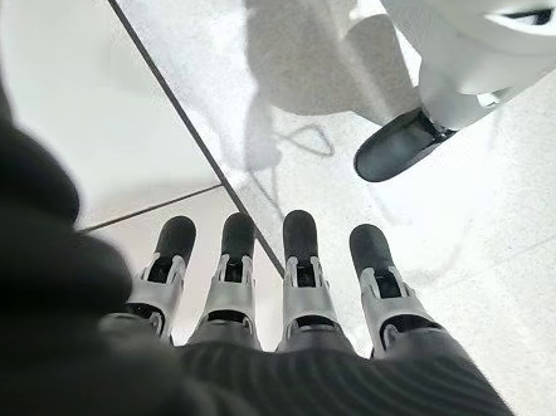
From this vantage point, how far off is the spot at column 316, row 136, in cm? 56.1 centimeters
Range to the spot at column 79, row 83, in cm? 34.2 centimeters
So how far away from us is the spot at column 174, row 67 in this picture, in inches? 22.5 inches
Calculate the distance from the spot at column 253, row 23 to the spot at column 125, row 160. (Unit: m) 0.320 meters
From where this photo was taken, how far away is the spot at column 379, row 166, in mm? 526 millimeters
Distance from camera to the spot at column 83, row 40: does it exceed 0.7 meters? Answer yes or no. no
